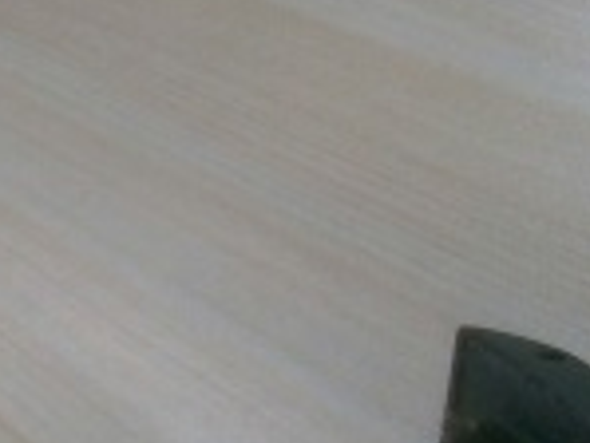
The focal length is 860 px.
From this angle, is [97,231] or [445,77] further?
[445,77]

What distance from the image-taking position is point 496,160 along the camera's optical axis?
0.182 m

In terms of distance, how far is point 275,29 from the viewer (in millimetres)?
209

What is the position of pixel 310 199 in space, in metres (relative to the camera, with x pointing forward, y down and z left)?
(0.176, -0.004, -0.002)

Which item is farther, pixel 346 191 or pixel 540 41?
pixel 540 41

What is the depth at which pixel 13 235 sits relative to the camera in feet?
0.560

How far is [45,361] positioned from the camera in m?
0.151

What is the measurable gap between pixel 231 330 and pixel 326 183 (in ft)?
0.127

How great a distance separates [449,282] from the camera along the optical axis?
0.164 m

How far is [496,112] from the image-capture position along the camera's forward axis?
7.50 inches

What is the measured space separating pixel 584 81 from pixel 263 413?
0.099 m

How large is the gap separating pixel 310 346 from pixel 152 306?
3.0 centimetres

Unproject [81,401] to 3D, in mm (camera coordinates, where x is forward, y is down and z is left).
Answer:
(146, 32, 37)

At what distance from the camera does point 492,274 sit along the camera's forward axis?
16.4 centimetres

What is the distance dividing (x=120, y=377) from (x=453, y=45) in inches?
4.14

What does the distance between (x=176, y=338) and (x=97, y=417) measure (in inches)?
0.82

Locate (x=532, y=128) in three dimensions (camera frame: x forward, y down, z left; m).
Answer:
(0.187, -0.017, -0.045)

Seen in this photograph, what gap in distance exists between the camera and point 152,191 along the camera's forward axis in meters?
0.178

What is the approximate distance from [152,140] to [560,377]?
119mm

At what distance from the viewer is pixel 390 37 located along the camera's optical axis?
0.206 metres
